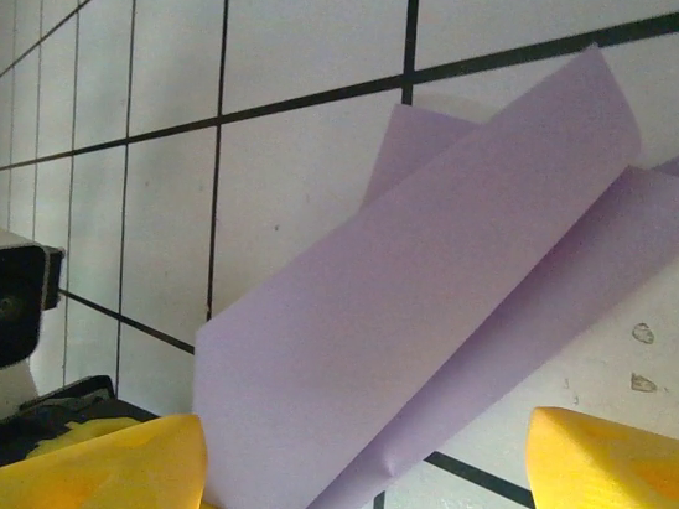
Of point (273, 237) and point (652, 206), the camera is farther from point (273, 237).
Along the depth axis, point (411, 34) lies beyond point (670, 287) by 44 mm.
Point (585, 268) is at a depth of 100 mm.
